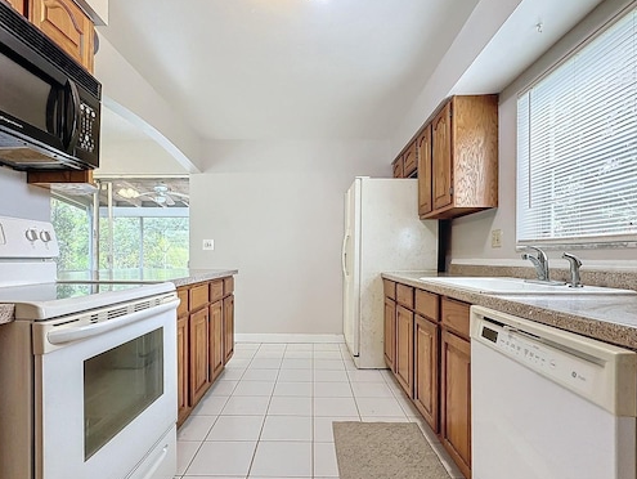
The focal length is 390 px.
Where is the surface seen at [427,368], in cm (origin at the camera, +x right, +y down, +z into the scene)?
(61, 73, 219)

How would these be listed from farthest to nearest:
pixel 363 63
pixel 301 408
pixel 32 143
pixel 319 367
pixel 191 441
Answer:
1. pixel 319 367
2. pixel 363 63
3. pixel 301 408
4. pixel 191 441
5. pixel 32 143

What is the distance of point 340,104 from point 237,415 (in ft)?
9.43

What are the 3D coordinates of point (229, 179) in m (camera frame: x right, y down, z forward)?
(-1.09, -0.72, 4.80)

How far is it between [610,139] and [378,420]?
1.92 metres

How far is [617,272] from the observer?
5.47 ft

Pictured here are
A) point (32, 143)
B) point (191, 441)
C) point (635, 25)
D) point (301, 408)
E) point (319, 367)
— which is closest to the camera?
point (32, 143)

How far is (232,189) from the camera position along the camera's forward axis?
4788mm

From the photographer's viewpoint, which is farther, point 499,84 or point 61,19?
point 499,84

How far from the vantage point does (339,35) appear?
2.65 m

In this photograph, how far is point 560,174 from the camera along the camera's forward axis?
220cm

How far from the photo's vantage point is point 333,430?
87.8 inches

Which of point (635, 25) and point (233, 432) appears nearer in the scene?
point (635, 25)

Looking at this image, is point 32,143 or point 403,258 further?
point 403,258

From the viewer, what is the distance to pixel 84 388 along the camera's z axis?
3.48 ft

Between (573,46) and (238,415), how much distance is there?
2.78 metres

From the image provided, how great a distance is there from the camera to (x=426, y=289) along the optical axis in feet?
7.19

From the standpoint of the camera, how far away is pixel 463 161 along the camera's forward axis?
2.81m

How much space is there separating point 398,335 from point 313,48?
2.17m

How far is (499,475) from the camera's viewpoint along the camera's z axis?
1.19 meters

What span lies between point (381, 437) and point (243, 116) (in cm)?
327

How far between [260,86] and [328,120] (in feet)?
3.31

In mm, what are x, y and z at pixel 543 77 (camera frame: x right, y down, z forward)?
(1280, -914, 2323)
